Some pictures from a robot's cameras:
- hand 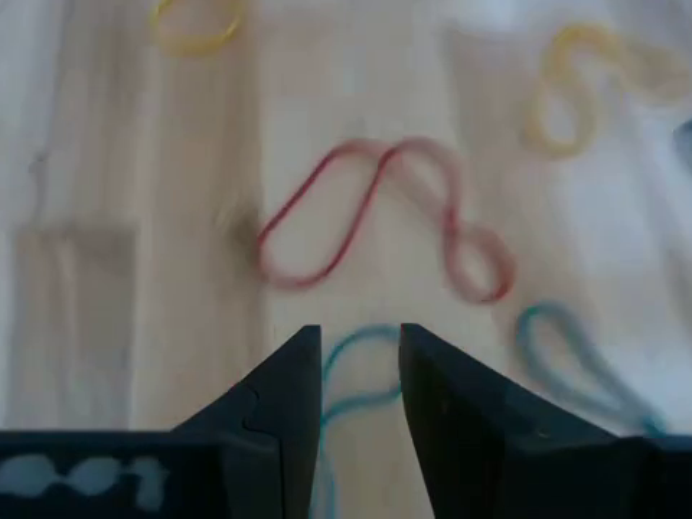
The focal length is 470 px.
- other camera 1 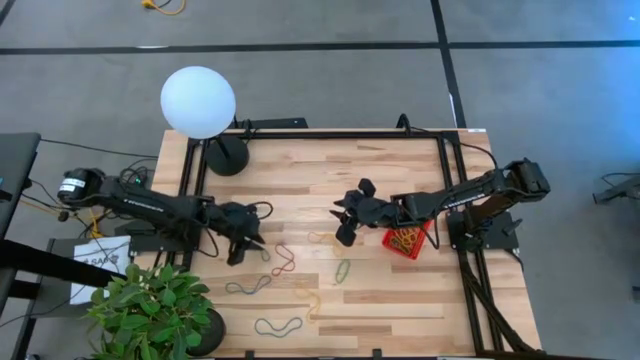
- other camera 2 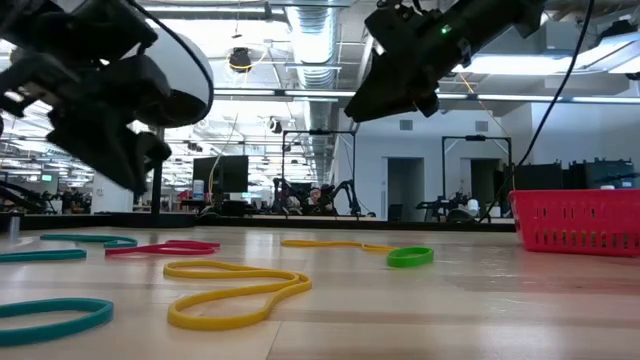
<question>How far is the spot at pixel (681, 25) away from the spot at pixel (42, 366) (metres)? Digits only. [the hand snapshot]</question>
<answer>0.365</answer>
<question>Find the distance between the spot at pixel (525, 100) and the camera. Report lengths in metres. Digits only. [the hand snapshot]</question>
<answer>0.229</answer>
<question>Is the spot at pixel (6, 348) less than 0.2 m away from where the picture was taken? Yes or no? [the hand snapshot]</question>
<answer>Yes</answer>
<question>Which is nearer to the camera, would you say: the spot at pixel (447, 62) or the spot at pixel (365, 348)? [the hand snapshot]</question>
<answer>spot at pixel (365, 348)</answer>
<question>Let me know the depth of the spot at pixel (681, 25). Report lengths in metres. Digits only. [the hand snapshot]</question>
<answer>0.282</answer>
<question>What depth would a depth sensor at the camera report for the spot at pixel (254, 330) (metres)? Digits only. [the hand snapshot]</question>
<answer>0.157</answer>
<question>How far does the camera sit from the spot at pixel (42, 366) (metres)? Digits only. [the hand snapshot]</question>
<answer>0.136</answer>
